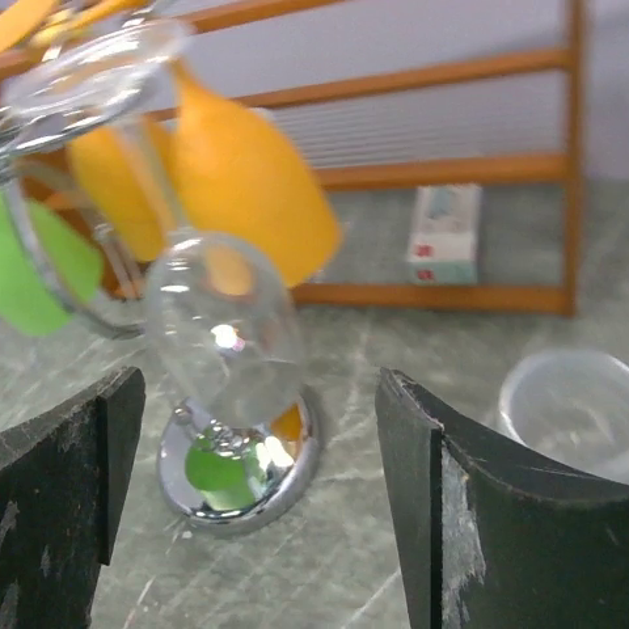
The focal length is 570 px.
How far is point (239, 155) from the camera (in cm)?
29.1
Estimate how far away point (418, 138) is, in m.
0.50
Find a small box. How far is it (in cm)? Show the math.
Location: (446, 206)
Opposite edges: (410, 232), (477, 236)
Apparent size = sqrt((477 - 410)**2 + (236 - 232)**2) = 67 px
Actual size ~ 5.7 cm
Depth = focal length * actual size / apparent size = 570 * 5.7 / 67 = 48.5 cm
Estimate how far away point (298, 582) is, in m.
0.40
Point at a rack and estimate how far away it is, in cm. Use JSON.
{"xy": [519, 167], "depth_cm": 36.6}
